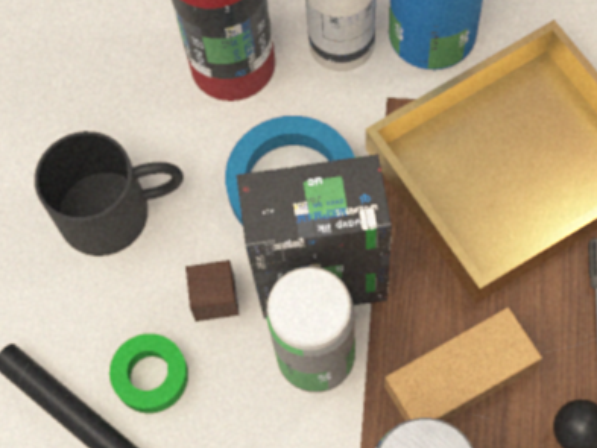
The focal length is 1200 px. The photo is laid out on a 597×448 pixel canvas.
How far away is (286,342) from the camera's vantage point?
2.747 feet

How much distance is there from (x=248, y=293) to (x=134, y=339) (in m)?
0.100

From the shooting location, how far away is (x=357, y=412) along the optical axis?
0.937 metres

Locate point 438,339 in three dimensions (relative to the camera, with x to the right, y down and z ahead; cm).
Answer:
(11.1, 9.2, 95.5)

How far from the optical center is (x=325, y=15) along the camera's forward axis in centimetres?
97.1

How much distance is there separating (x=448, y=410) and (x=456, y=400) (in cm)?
1.0

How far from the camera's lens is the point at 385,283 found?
927 mm

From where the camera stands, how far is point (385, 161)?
0.984 metres

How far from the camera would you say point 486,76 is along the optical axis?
101.8cm

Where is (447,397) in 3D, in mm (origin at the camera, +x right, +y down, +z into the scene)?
(112, 130, 906)

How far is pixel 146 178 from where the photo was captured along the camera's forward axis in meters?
1.022

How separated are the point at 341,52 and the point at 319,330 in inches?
11.49

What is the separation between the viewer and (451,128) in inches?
40.19

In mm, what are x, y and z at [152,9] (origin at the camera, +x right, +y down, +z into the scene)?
(-132, -194, 1085)

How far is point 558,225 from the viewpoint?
0.983 metres
